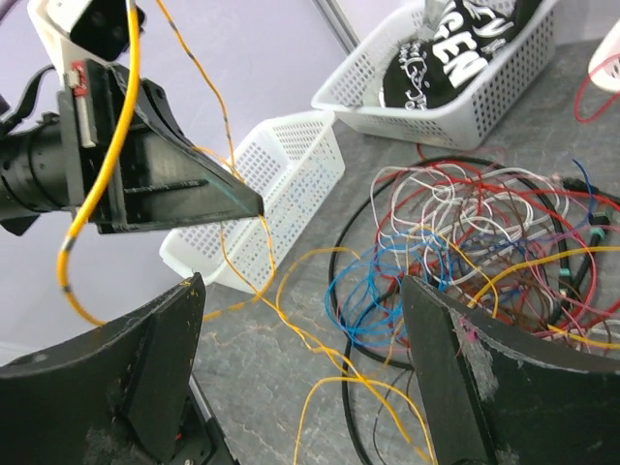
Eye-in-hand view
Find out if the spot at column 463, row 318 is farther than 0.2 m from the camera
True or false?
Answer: false
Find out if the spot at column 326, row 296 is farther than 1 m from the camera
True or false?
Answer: false
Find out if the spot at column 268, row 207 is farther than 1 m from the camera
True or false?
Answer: false
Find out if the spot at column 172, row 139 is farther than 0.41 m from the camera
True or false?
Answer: false
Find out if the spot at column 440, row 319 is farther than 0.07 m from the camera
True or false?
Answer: true
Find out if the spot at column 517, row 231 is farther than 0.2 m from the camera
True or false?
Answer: true
